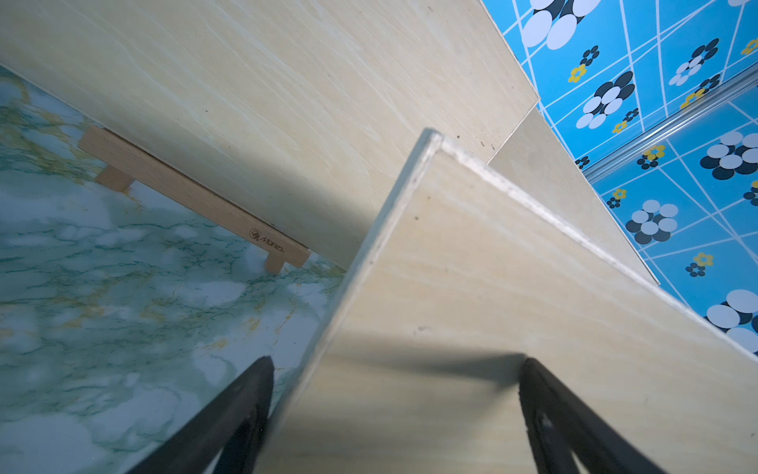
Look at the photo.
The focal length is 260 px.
Question: How far must you still advance to be level with the wooden ledge at [193, 196] (centimeters)?
Answer: Approximately 16.3 cm.

Question: Is the wooden ledge at [193, 196] rightward of where the gripper currently is?
Answer: no

